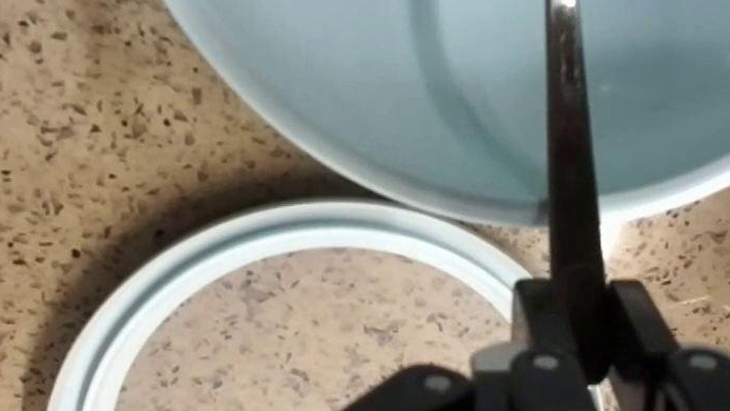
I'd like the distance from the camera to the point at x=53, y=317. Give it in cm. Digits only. 25.8
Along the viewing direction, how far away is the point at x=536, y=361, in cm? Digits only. 12.7
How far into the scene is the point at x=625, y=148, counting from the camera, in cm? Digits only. 18.4
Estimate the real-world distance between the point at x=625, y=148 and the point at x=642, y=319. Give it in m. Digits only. 0.055
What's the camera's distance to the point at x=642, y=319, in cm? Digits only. 14.4
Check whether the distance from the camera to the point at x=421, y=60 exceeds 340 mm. no
